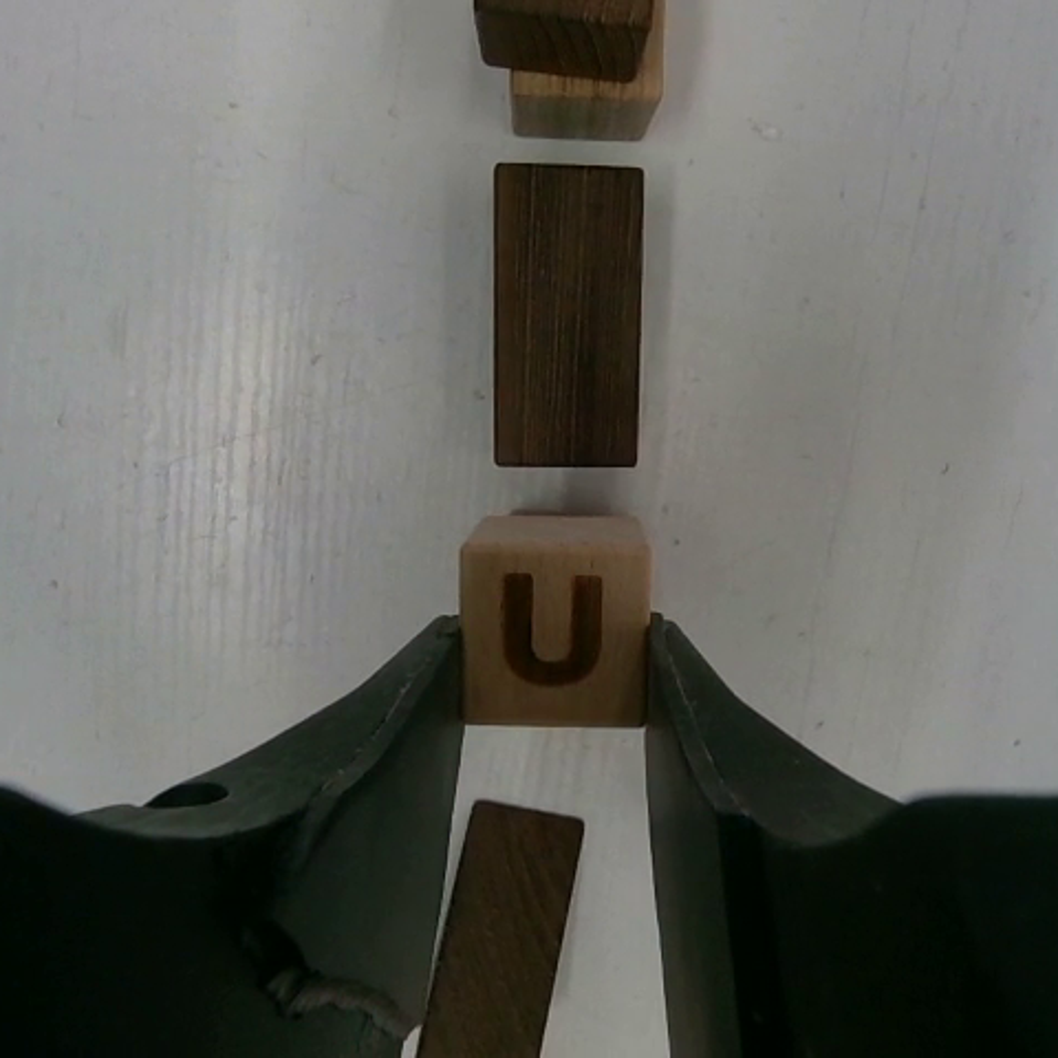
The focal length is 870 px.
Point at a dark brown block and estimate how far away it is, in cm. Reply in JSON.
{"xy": [565, 219], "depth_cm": 17.0}
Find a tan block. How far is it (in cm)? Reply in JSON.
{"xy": [556, 589], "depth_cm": 13.5}
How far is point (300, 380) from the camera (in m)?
0.200
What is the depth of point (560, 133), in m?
0.189
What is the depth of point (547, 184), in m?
0.169
